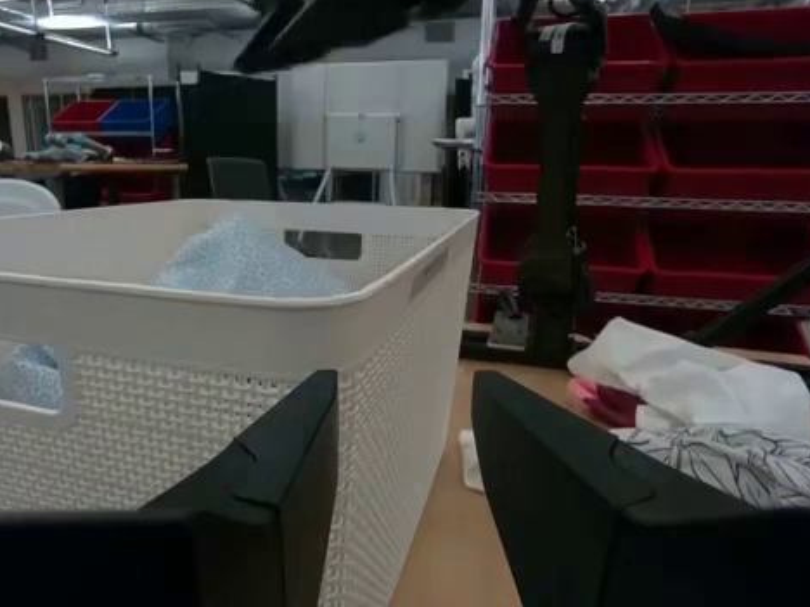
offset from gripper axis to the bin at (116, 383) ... 92 millimetres left, 34 millimetres down
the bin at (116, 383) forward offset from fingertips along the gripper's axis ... 69 millimetres
